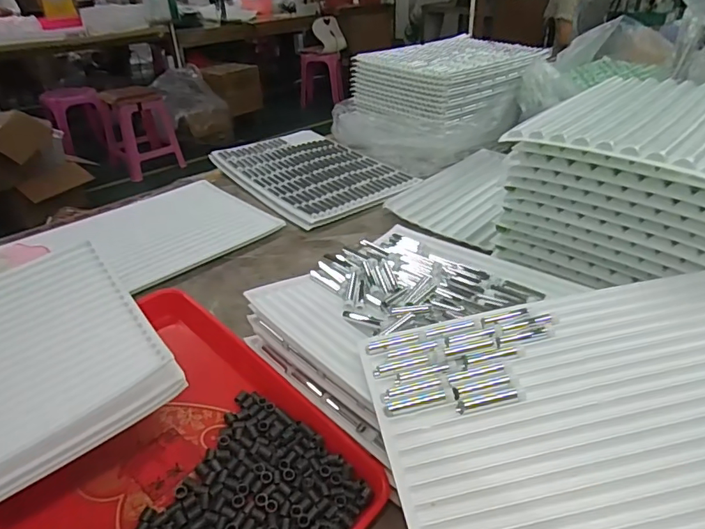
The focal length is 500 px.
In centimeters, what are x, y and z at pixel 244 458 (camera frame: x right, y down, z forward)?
(-11.5, 20.7, 53.2)

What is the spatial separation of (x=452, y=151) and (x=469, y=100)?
14.8 cm

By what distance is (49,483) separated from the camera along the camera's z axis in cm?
48.0

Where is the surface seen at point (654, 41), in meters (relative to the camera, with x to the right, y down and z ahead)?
(0.930, -0.688, 1.535)

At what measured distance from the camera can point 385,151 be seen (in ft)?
4.330

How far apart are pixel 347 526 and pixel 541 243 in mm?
479

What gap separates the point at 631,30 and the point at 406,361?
1.564 metres

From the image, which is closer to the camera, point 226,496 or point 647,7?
point 226,496

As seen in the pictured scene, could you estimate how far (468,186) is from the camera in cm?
111.5

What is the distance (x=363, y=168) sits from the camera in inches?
50.00

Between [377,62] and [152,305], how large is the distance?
959mm

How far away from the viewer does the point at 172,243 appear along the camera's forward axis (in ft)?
3.202

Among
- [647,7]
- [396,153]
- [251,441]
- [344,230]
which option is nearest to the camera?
[251,441]

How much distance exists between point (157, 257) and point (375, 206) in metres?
0.465

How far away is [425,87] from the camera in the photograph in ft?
4.026

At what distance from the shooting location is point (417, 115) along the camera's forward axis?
1.272m

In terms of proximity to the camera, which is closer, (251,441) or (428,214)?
(251,441)

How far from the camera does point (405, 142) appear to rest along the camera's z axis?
1.295m

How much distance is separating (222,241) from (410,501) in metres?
0.712

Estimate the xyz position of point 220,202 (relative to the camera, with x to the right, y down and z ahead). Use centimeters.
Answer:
(-30.2, -14.3, 114.0)

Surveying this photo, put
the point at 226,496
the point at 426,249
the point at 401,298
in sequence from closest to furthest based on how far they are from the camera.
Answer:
the point at 226,496, the point at 401,298, the point at 426,249

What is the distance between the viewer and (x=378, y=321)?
0.607m

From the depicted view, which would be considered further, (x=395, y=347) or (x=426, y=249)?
(x=426, y=249)
